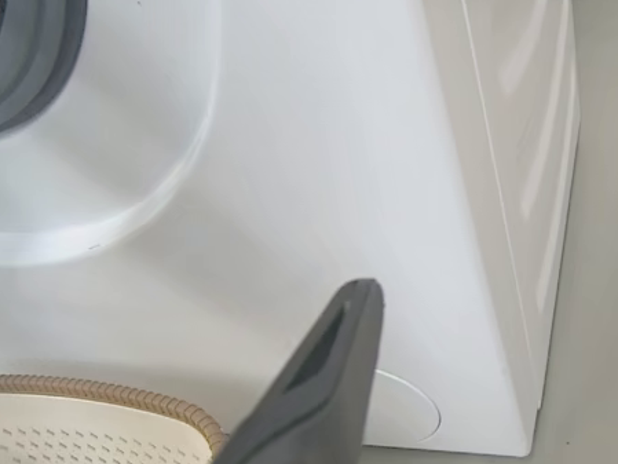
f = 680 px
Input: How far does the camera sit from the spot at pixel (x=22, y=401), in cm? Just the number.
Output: 51.3
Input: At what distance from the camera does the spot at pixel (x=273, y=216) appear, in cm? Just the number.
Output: 34.1
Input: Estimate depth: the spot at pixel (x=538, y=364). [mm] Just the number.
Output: 462
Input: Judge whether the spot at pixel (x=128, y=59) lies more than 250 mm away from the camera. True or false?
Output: True.
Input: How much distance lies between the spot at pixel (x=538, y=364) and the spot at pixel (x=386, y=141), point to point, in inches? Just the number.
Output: 10.1
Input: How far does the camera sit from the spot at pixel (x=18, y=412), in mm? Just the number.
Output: 522
